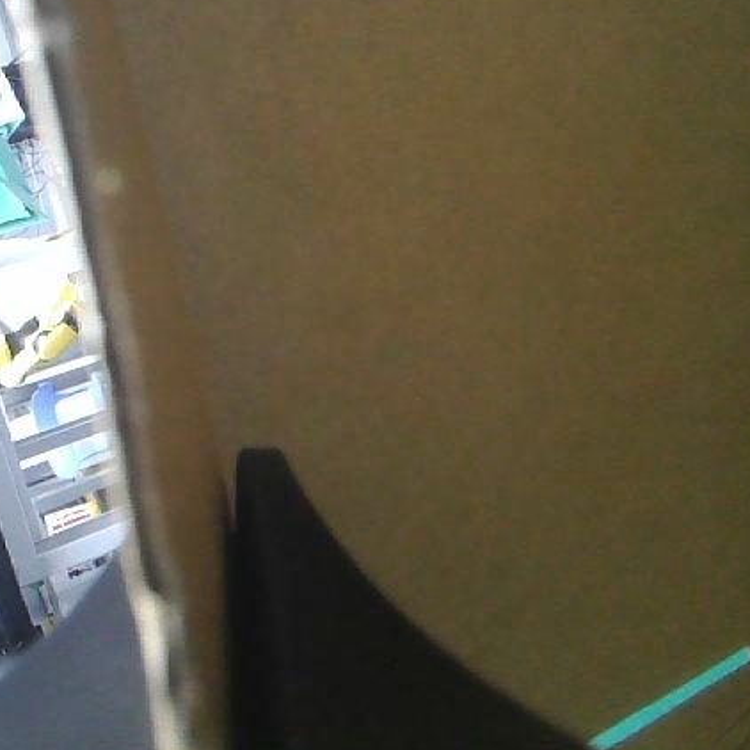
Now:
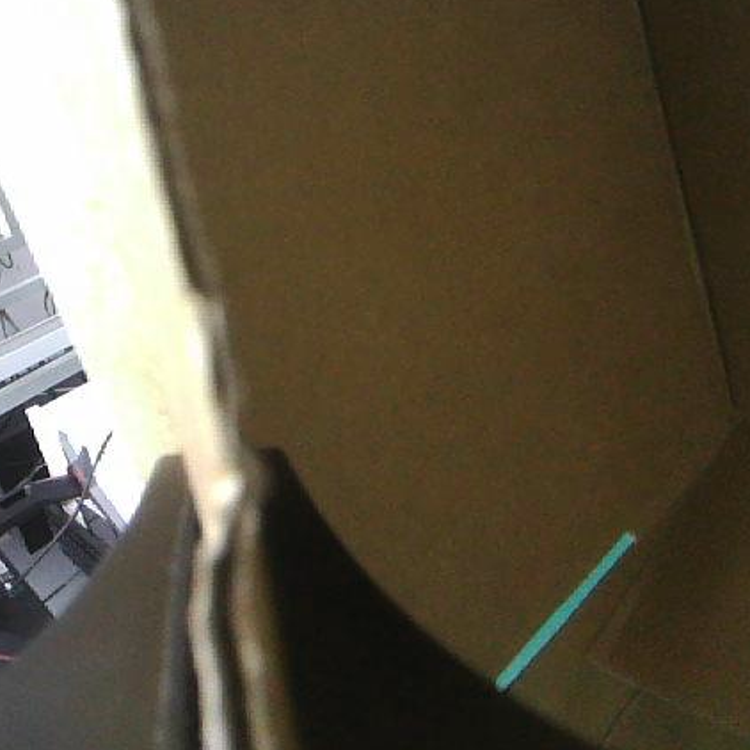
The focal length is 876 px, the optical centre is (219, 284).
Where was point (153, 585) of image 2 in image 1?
on the gripper
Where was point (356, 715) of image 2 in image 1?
on the gripper
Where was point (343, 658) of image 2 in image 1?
on the gripper
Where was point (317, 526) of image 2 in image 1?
on the gripper
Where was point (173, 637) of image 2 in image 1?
on the gripper
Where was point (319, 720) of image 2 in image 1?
on the gripper
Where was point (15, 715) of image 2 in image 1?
on the gripper
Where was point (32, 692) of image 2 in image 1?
on the gripper
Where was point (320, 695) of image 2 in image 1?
on the gripper
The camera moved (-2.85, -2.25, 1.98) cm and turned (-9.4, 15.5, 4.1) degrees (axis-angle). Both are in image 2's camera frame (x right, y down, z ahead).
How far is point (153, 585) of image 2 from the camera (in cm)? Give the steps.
Match in image 1: it moves with the camera, so can't triangulate
Estimated depth ~ 8.3 cm
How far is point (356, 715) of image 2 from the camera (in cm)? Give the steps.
Match in image 1: it moves with the camera, so can't triangulate
Estimated depth ~ 6.2 cm
